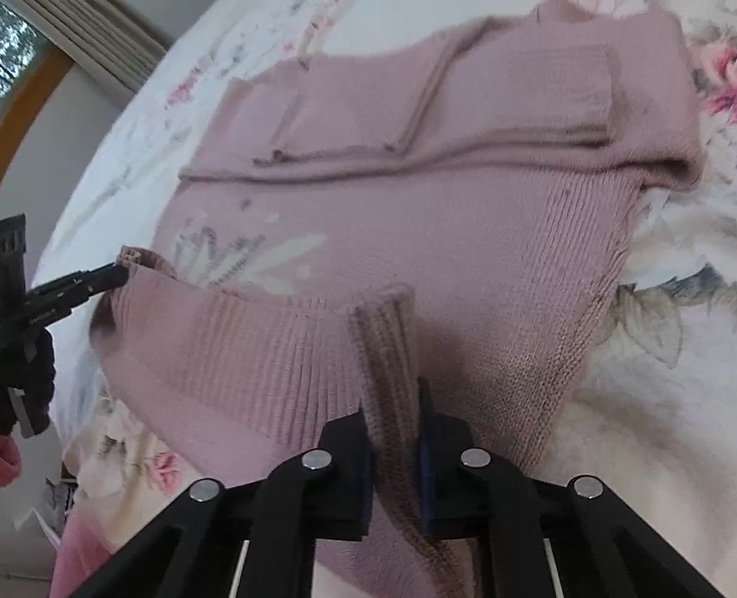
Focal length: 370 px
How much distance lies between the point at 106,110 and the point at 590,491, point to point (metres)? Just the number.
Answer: 1.682
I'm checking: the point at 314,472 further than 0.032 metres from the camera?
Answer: yep
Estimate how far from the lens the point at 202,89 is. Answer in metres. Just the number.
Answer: 0.507
